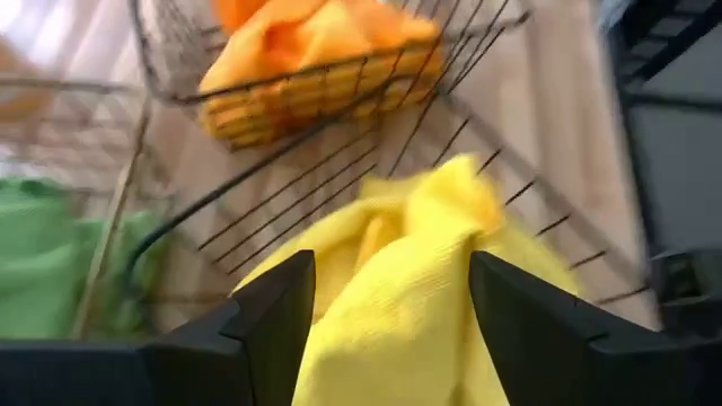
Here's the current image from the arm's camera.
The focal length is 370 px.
Q: Versus the green towel at <49, 240>, is the yellow towel at <397, 353> further right or further left in the image?
A: right
Q: Going by the image alone, is the orange towel at <299, 34> on the right or the left of the green towel at <49, 240>?
A: right
Q: As seen in the frame, should the yellow towel at <397, 353> be carried up or down to reach the orange towel at <299, 34>?
A: up
Q: vertically in the picture, does the orange towel at <299, 34> go down or up to reach the green towel at <49, 240>?
A: down
